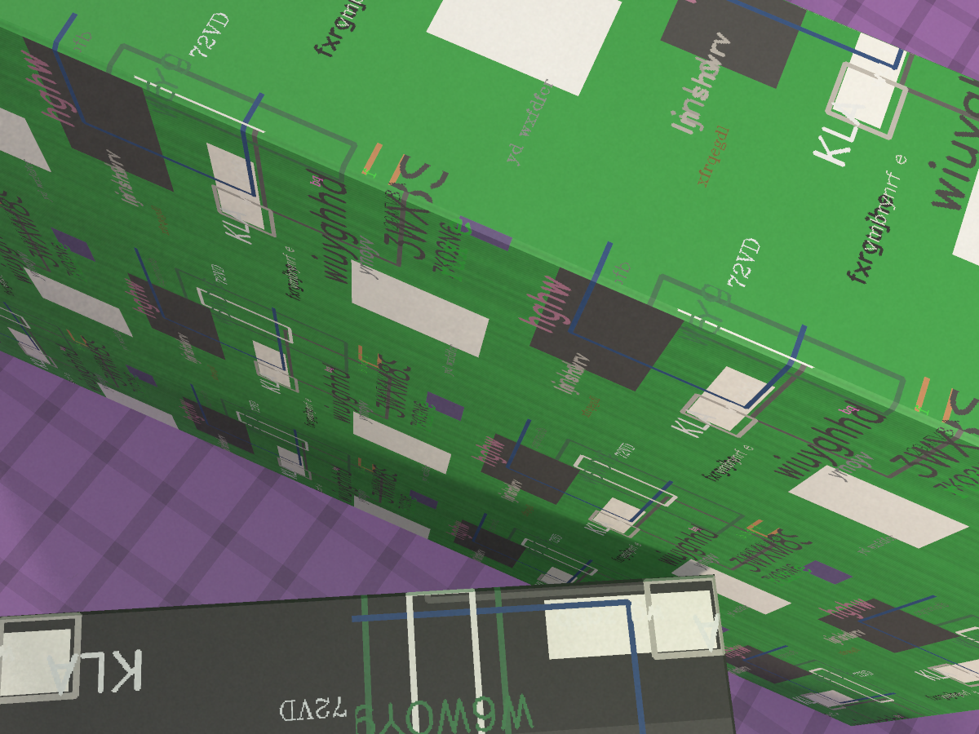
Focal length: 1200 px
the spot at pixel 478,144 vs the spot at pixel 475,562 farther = the spot at pixel 475,562
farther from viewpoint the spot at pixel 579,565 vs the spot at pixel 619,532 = the spot at pixel 579,565
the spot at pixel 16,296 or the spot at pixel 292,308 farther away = the spot at pixel 16,296
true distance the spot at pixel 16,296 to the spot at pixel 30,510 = 76 mm
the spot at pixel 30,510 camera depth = 330 mm
